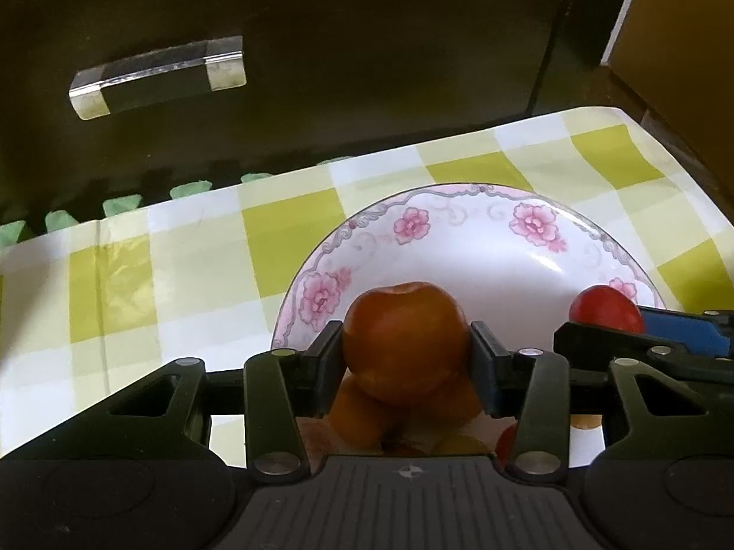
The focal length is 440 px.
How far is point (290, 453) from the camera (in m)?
0.064
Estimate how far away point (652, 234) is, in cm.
25.3
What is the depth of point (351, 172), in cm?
25.8
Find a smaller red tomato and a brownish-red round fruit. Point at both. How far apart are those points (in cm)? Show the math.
Smaller red tomato: at (599, 305), depth ≈ 15.6 cm
Brownish-red round fruit: at (406, 336), depth ≈ 12.5 cm
Gap in the image plane ≈ 7.3 cm
Depth gap = 15.6 − 12.5 = 3.1 cm
Straight-line distance = √(gap in the image plane² + depth gap²) = √(7.3² + 3.1²) = 7.9 cm
